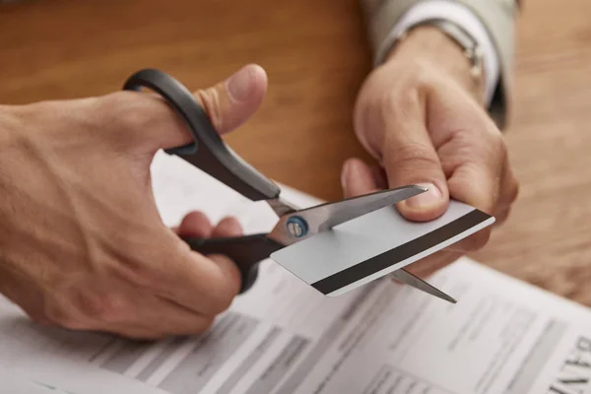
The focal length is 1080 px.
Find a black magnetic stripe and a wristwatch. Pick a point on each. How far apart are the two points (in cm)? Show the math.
Black magnetic stripe: pixel (401, 253), depth ≈ 42.6 cm
Wristwatch: pixel (458, 39), depth ≈ 63.8 cm
Gap in the image plane ≈ 12.7 cm
Depth gap = 63.8 - 42.6 = 21.2 cm
Total distance = √(gap in the image plane² + depth gap²) = √(12.7² + 21.2²) = 24.7 cm
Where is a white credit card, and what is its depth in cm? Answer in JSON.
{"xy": [375, 245], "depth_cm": 43.1}
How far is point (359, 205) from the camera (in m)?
0.44
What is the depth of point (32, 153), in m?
0.47
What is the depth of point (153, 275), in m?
0.49
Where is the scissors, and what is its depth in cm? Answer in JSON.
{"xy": [262, 190], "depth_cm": 48.2}
